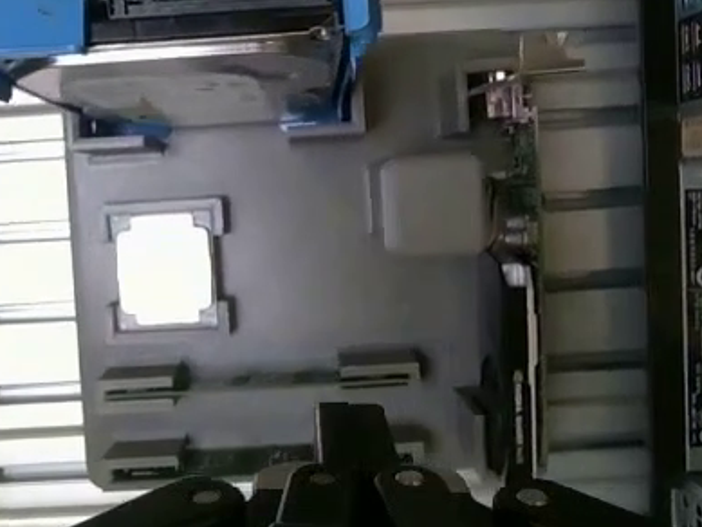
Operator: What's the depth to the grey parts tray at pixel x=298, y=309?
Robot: ~33.8 cm
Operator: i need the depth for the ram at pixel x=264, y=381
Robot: ~33.3 cm
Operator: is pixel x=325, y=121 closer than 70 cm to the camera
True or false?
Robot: true
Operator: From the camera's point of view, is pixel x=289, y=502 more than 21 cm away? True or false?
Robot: false
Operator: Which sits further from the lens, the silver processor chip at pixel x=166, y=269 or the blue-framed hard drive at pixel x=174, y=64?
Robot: the silver processor chip
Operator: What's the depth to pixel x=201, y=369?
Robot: ~33.8 cm
